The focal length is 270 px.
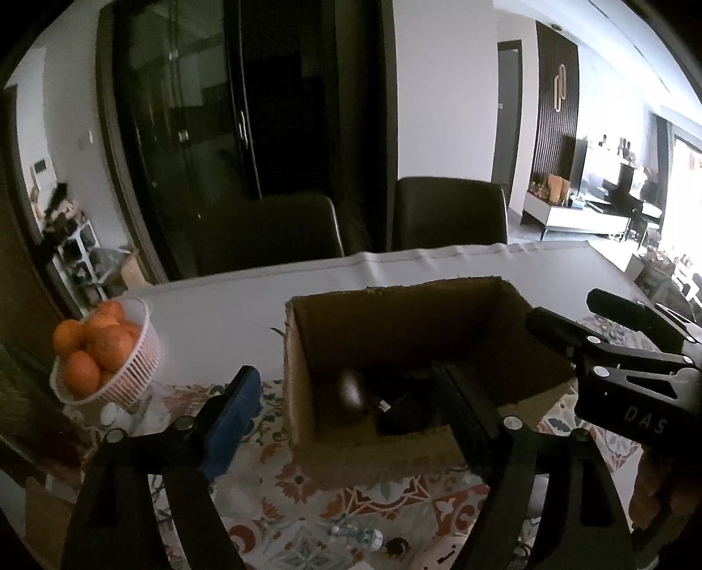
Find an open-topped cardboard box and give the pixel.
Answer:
(395,447)

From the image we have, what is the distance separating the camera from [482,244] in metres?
0.750

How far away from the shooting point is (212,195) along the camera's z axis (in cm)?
128.7

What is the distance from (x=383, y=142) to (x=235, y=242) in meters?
0.975

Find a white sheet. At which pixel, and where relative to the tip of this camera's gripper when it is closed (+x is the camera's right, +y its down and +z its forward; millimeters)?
(395, 272), offset (95, -86, 401)

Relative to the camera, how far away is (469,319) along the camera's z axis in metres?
0.286

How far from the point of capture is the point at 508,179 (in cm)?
242.0

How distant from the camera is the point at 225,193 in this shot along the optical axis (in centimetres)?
129.5

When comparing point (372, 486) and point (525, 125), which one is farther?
point (525, 125)

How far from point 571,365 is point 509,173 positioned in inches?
121.80

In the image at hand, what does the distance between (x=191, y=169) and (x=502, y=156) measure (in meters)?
3.046

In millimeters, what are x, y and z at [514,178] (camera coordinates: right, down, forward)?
(1808, -1300, 2314)

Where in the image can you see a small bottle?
[358,536]

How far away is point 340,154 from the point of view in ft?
4.422

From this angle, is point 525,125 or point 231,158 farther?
point 525,125

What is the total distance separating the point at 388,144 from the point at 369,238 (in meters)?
0.675

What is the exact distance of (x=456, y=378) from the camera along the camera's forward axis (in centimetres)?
9.7

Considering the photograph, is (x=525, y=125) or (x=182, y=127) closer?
(x=182, y=127)

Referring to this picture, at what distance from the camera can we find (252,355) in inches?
15.27

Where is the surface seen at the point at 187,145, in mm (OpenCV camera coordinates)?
(-847, -809, 1071)
